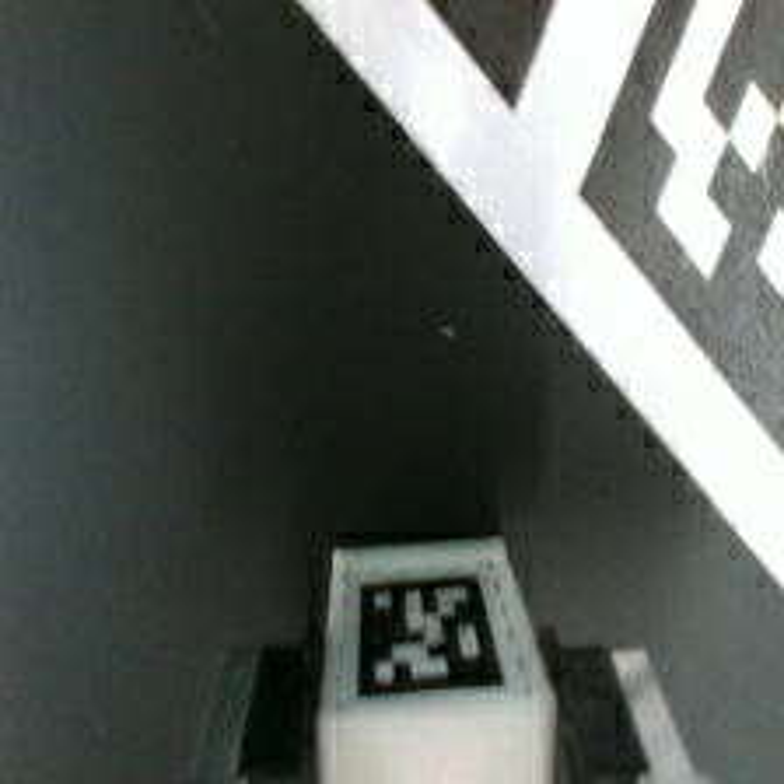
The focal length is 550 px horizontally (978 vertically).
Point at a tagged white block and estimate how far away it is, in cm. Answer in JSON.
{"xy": [435, 670], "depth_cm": 7.0}
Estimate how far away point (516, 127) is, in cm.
9.0
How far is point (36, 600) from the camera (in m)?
0.098
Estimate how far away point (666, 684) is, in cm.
10.4
